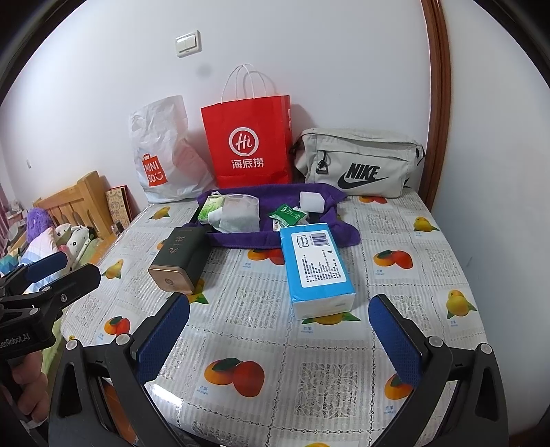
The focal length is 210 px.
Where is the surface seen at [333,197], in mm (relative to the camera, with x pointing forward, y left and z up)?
(534, -142, 94)

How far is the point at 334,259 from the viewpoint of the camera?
31.2cm

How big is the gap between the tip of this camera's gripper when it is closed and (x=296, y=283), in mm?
160

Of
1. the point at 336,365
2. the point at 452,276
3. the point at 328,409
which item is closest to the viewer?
the point at 328,409

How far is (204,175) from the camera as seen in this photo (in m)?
0.609

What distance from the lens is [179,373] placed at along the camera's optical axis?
0.758 feet

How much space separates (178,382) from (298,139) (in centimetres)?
62.7

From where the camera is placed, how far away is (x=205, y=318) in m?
0.307

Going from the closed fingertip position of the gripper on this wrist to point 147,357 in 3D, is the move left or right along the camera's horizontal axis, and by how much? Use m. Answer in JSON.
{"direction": "left", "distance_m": 0.054}

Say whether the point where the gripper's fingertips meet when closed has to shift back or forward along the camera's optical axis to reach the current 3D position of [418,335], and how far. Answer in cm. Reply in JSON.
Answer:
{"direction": "back", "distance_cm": 6.2}

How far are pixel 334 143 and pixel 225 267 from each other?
0.408 meters

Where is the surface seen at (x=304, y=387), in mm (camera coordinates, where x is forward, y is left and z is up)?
(218, -32, -197)

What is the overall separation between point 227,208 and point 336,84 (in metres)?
0.490

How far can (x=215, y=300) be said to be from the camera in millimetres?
337

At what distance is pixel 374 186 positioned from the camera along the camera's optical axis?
0.530 m

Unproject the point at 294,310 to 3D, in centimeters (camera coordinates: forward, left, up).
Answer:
(27.8, -2.1, -10.5)

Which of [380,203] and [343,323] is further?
[380,203]

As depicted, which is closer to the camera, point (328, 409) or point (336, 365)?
point (328, 409)

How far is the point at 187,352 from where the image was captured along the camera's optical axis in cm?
26.0

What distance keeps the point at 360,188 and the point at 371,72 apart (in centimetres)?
37.9

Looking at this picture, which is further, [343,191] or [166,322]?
[343,191]

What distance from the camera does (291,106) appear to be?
566mm

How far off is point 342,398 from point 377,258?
0.866 ft

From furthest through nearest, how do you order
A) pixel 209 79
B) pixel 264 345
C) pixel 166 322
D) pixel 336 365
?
pixel 209 79, pixel 264 345, pixel 336 365, pixel 166 322

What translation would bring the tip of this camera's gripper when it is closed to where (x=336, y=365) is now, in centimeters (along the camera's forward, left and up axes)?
(10.7, -7.4, -14.0)

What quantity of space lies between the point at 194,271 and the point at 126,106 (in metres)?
0.775

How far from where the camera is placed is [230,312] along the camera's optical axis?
318 mm
